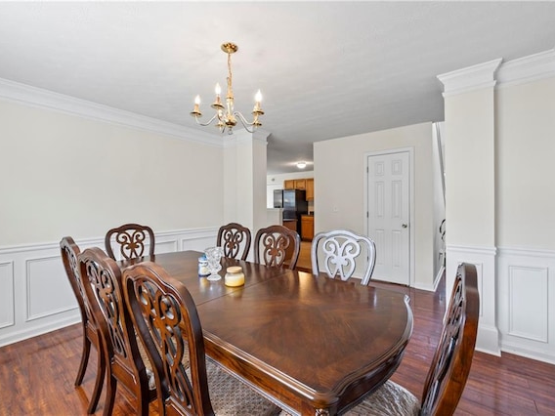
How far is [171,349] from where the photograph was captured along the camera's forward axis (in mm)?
949

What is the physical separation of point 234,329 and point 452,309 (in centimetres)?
78

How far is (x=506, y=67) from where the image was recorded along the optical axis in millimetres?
2228

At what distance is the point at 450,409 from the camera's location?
0.70 m

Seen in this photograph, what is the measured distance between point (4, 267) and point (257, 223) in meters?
2.83

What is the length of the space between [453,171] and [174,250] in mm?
3302

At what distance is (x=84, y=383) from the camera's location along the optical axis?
1.81m

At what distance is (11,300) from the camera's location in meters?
2.36

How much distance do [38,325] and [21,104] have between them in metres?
2.07

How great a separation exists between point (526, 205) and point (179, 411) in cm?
273

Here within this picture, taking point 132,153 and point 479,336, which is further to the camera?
point 132,153

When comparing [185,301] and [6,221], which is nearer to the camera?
[185,301]

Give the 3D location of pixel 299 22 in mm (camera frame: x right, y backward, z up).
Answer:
(126, -1622, 1087)

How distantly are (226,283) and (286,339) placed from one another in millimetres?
709

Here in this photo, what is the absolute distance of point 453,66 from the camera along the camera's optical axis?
2219 mm

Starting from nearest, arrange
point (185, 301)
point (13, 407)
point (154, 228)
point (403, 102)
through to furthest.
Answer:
point (185, 301)
point (13, 407)
point (403, 102)
point (154, 228)

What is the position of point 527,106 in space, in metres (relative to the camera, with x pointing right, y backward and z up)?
(1.95, -2.24, 0.79)

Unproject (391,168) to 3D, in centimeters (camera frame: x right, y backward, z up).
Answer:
(164, -405, 57)

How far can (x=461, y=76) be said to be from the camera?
230cm

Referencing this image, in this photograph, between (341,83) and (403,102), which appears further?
(403,102)

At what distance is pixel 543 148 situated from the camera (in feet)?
7.13

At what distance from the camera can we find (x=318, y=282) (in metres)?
1.68

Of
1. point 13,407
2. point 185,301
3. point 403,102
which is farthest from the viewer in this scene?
point 403,102
